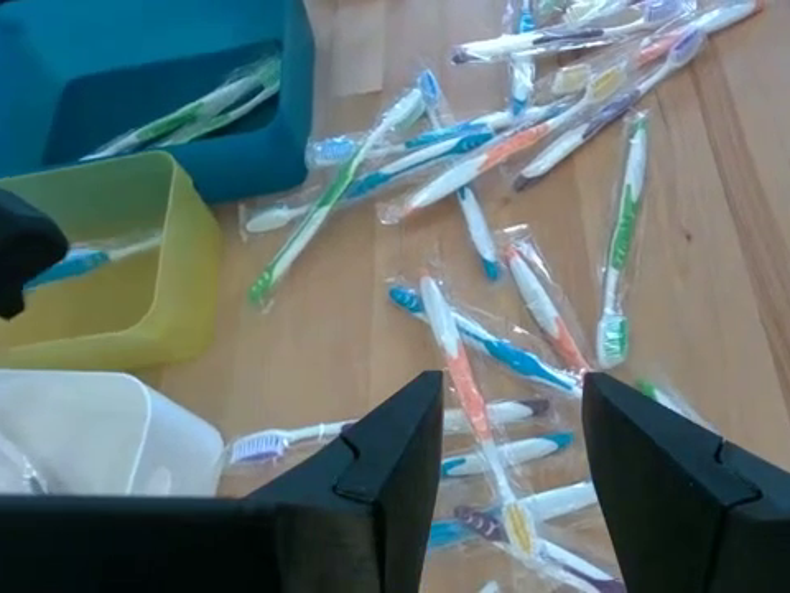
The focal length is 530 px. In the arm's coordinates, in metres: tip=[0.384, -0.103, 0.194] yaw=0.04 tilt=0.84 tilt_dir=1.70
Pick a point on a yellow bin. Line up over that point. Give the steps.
Yellow bin: at (101, 312)
Spot straight below the gripper: (521, 507)
Error right in the picture ≈ -0.285 m
Error up in the picture ≈ 0.133 m
Picture right, in the arm's axes = (cos(yaw), sin(yaw)) = (cos(0.04), sin(0.04)) = (0.999, 0.040)
Picture up, in the arm's axes = (-sin(yaw), cos(yaw)) = (-0.040, 0.999)
Move = error right · picture right + error up · picture up = -0.285 · (0.999, 0.040) + 0.133 · (-0.040, 0.999) = (-0.290, 0.121) m
Goal = tip + move = (0.384, -0.103) + (-0.290, 0.121) = (0.094, 0.018) m
Distance to move = √((-0.290)² + 0.121²) = 0.314 m
Lined up already (within 0.02 m)? 0.314 ≥ 0.02, so no
